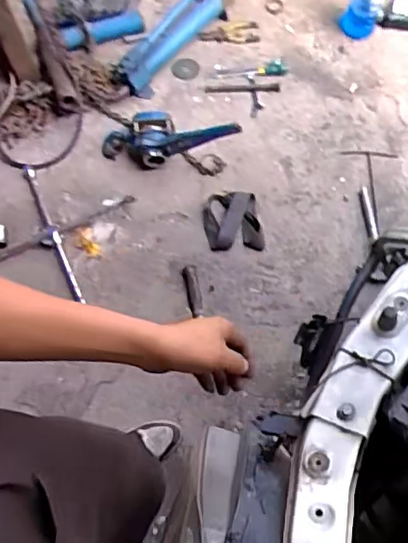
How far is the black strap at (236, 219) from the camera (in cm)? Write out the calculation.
Opposite edges: (202, 221), (260, 222)
Real span: about 16.7 cm
Span in the image = sqrt((260 - 202)^2 + (222 - 221)^2) = 58 px
Focal length: about 560 px
Distance from the camera = focal length * real span / span in the image = 560 * 16.7 / 58 = 161.2 cm
